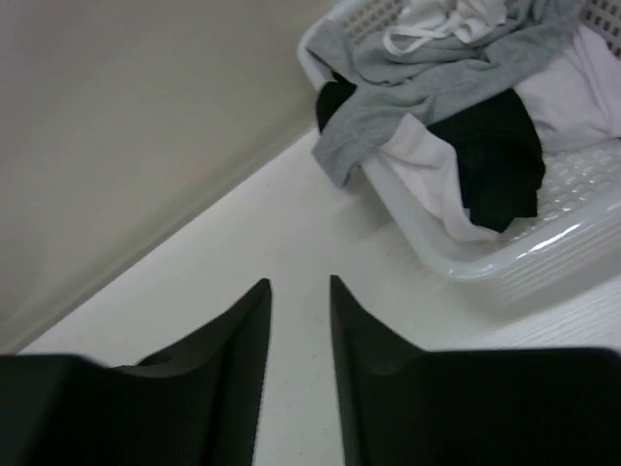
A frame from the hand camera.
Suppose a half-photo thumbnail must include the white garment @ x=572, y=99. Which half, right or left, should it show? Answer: right
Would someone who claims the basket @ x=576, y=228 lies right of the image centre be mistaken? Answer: no
